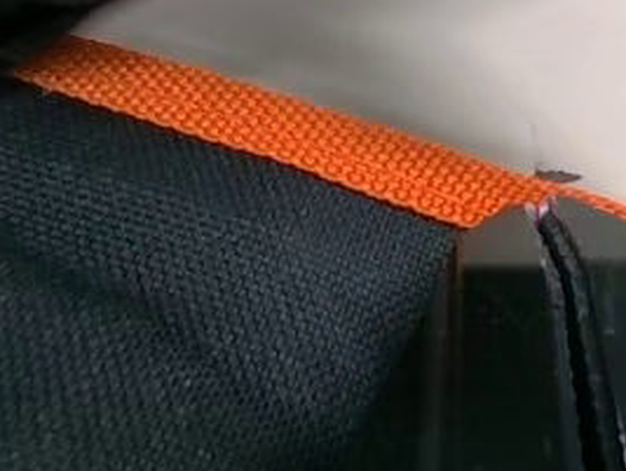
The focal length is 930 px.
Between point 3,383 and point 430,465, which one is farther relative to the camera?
point 3,383

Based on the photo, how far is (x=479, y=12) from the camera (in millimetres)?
122

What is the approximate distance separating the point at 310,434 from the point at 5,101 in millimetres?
51

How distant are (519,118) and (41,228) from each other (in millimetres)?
58

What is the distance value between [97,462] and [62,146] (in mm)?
36

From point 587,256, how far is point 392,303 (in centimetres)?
2.5

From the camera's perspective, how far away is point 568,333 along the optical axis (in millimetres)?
68

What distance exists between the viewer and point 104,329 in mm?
98

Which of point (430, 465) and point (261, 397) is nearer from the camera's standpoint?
point (430, 465)

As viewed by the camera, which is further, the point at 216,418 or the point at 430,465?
the point at 216,418

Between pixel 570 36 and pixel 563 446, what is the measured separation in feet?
0.244

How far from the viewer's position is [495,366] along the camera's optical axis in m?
0.065

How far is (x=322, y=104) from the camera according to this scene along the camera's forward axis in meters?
0.120

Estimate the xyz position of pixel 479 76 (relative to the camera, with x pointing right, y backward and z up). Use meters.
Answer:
(0.022, -0.119, 0.021)

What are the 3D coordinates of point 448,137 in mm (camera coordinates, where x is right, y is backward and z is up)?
(17, -116, 13)

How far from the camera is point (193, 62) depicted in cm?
12.5

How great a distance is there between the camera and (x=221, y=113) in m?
0.109

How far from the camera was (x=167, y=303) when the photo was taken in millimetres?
100

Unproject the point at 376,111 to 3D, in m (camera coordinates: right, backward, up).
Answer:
(0.008, -0.119, 0.016)

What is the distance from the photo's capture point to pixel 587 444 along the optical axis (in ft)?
0.201
